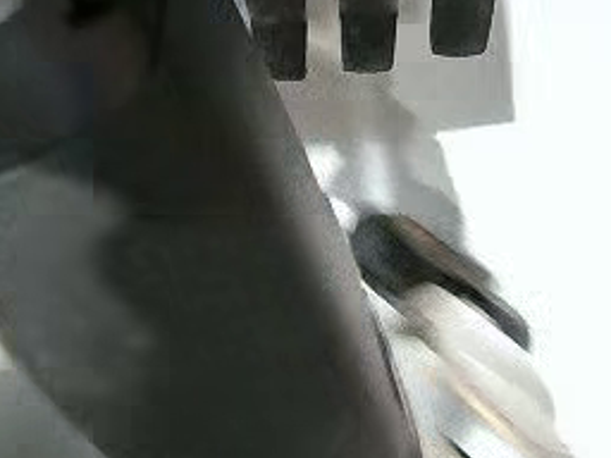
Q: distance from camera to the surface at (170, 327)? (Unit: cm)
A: roughly 6.4cm
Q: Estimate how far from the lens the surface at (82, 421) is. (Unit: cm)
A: roughly 6.8cm
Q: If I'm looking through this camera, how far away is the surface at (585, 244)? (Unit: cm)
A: roughly 55.4cm
